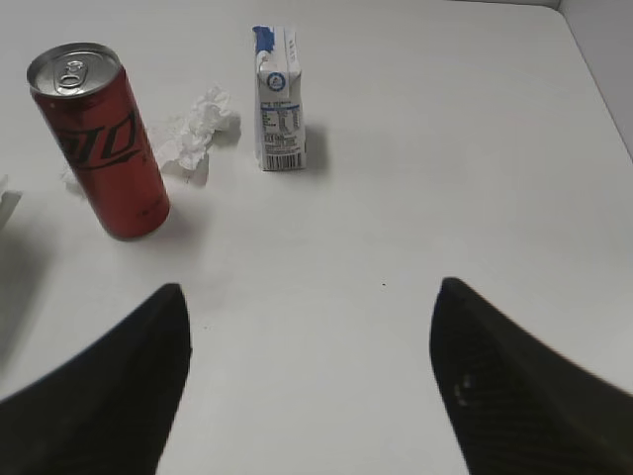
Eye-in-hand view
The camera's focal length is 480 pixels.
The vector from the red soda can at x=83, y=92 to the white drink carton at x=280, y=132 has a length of 15.6 cm.
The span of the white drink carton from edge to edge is 3.4 cm.
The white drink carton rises 10.1 cm from the table.
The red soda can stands 13.8 cm high.
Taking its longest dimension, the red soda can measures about 14.1 cm.
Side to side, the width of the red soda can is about 5.2 cm.
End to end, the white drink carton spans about 11.5 cm.
